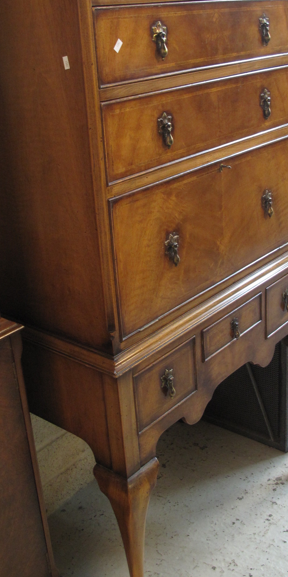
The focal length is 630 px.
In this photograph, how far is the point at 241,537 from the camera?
7.33ft

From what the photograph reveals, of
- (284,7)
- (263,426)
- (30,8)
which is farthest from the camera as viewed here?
(263,426)

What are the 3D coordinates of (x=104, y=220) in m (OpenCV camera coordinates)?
(-0.09, -0.15, 1.40)

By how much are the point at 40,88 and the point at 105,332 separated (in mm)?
581

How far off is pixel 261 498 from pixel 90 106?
1.69 metres

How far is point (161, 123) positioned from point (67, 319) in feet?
1.76

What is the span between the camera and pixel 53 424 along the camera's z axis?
2214 millimetres

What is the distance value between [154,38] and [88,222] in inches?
17.7

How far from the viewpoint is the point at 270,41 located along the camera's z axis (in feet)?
6.08

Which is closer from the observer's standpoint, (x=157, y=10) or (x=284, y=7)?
(x=157, y=10)

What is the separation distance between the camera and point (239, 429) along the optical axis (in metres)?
2.75

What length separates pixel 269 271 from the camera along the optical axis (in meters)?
2.05

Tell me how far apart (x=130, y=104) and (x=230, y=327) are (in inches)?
31.7

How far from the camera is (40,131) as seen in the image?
1.43 m

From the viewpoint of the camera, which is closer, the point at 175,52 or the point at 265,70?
the point at 175,52

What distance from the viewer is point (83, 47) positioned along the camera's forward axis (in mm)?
1271

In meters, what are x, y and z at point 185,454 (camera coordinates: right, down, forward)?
(0.17, 0.69, 2.67)

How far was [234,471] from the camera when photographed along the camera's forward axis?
100 inches

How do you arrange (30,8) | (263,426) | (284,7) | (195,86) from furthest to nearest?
(263,426) > (284,7) > (195,86) > (30,8)

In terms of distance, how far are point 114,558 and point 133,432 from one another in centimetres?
83

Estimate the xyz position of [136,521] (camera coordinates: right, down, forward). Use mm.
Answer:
(-19, 609, 1685)

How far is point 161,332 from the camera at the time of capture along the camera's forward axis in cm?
163

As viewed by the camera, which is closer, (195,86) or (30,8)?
(30,8)
